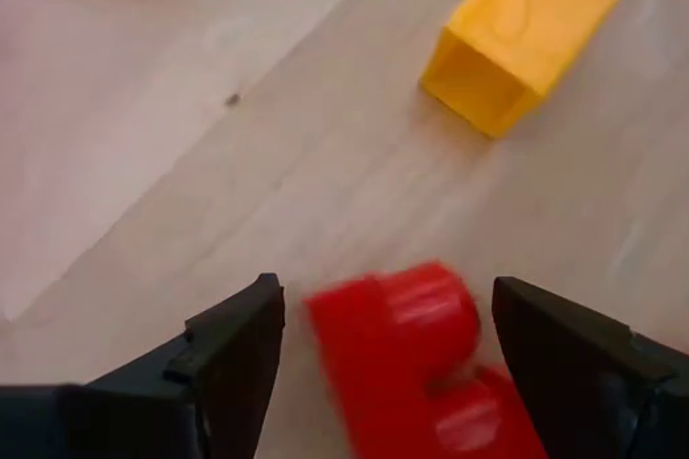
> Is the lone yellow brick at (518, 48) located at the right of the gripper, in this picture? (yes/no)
Yes
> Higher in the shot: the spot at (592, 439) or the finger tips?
The finger tips
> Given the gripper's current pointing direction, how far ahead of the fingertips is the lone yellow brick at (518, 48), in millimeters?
16
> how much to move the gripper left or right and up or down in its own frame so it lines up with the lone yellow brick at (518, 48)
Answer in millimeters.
right 32, then up 61
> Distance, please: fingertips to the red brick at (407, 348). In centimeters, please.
1.3
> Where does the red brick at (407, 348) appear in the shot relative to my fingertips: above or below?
Below
